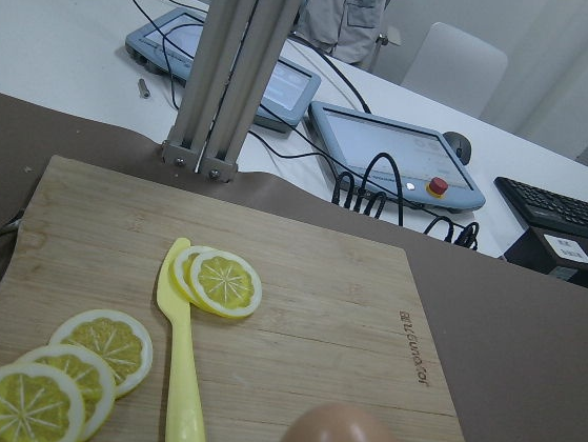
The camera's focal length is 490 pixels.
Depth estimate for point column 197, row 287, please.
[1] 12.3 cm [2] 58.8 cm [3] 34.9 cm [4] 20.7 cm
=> 3
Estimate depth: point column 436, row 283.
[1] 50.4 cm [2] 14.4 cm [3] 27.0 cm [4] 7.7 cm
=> 1
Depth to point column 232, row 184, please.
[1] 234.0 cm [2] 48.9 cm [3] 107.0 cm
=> 2
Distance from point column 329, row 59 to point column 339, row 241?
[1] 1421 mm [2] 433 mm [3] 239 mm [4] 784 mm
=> 4
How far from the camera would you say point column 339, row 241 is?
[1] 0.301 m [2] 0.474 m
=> 2
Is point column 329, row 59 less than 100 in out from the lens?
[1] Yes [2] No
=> 1
